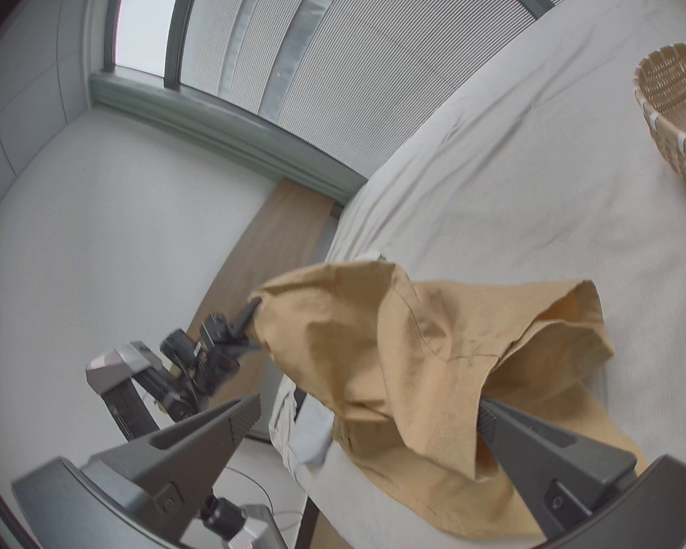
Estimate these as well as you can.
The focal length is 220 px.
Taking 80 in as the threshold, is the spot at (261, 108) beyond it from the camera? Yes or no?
no

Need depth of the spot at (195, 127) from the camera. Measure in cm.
roughly 114.4 cm

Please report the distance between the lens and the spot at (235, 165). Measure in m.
roughly 1.401 m

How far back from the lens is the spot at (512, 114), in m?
roughly 0.326 m

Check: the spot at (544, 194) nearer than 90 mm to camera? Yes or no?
no

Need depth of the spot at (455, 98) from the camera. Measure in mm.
roughly 685 mm

